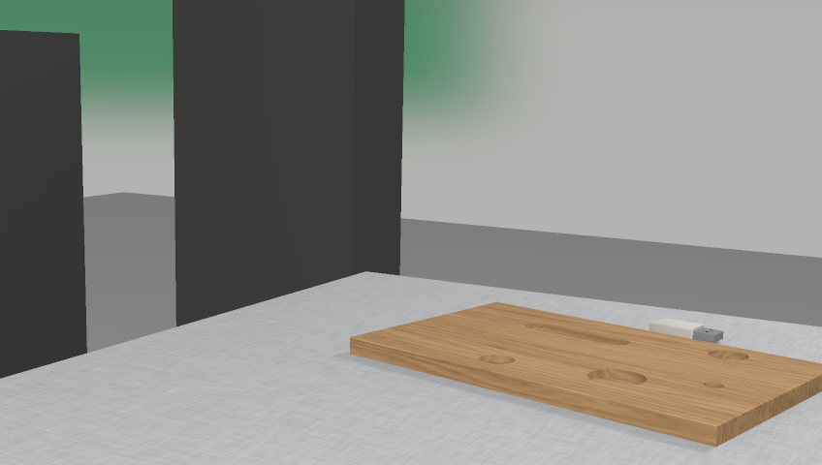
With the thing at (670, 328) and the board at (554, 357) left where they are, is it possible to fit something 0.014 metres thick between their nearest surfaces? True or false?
True
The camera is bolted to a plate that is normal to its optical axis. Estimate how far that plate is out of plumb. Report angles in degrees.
About 9°
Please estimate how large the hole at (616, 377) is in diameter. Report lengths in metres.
About 0.027 metres
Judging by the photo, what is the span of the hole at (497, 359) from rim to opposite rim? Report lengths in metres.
About 0.017 metres
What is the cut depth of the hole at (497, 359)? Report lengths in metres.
About 0.004 metres
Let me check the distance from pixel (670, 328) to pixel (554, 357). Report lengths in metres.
About 0.109 metres
